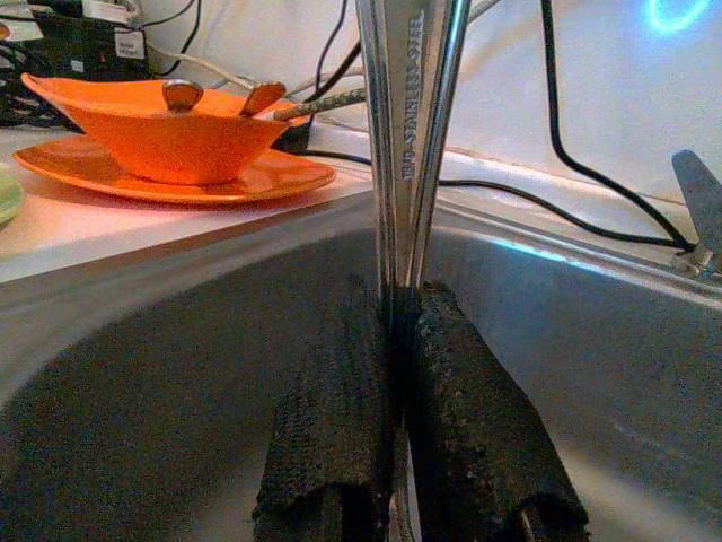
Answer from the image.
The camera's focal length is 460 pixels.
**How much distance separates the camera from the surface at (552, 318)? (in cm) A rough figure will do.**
Close to 34 cm.

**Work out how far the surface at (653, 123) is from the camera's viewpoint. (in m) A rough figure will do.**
It's 0.36 m away.

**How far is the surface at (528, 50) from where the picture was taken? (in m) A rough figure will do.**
0.39 m.

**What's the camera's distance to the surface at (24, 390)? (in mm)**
145 mm, roughly.

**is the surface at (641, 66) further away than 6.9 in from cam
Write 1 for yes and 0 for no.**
1

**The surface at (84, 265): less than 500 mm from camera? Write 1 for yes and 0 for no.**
1

